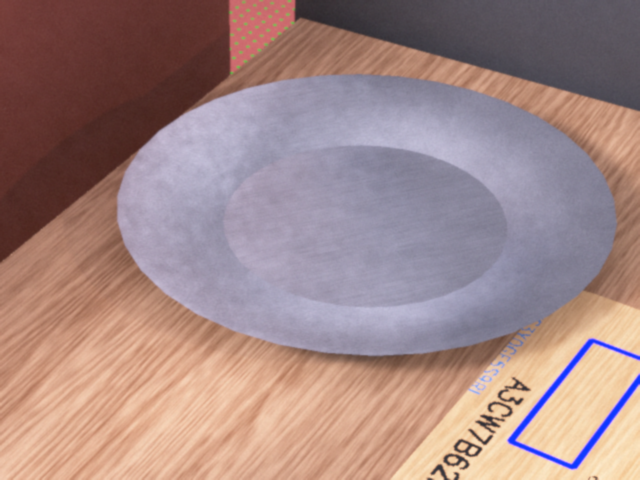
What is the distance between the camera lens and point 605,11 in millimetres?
962

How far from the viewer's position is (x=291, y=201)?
88.0 centimetres

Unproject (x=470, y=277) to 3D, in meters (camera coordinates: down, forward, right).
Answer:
(0.019, 0.827, 0.075)

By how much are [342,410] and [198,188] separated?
7.16 inches

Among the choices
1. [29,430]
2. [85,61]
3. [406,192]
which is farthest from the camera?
[85,61]

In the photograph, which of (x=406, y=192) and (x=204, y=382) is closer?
(x=204, y=382)

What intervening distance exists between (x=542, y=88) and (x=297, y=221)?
207mm

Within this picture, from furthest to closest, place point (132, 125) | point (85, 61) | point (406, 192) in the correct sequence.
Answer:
point (132, 125) > point (85, 61) > point (406, 192)

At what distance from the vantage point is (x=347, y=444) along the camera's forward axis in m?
0.732

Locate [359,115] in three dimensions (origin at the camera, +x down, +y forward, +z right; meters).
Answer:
(-0.071, 0.941, 0.022)

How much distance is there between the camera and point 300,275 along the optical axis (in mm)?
827

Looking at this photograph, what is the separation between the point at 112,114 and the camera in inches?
39.72

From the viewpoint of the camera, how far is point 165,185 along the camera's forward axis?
87.4 centimetres

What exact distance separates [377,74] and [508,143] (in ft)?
0.393

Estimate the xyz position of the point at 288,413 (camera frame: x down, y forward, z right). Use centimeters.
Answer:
(7.8, 74.9, -1.4)

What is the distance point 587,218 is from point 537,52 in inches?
7.11

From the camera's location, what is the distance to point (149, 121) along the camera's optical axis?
1051mm

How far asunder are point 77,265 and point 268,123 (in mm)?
153

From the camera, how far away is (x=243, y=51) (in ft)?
8.362

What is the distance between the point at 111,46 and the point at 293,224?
0.644ft

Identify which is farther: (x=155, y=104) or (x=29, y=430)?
(x=155, y=104)

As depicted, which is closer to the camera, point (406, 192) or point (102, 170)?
point (406, 192)

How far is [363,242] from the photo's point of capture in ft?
2.790
